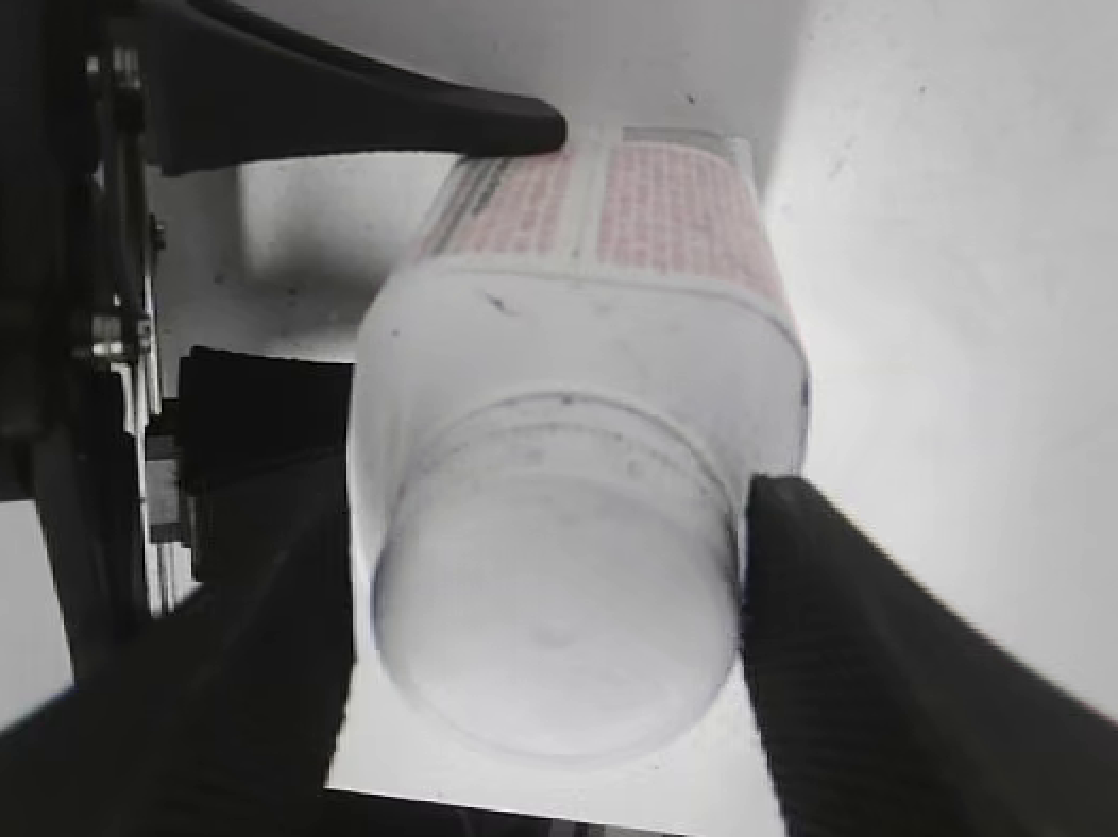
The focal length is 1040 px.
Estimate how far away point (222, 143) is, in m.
0.158
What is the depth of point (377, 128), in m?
0.170
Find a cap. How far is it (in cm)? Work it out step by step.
Pixel: (555, 612)
Endpoints: (375, 594), (736, 594)
Size in the image = 736 - 375 = 361 px
True size ~ 3.7 cm
Depth = focal length * true size / size in the image = 1040 * 3.7 / 361 = 10.7 cm
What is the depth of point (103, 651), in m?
0.196
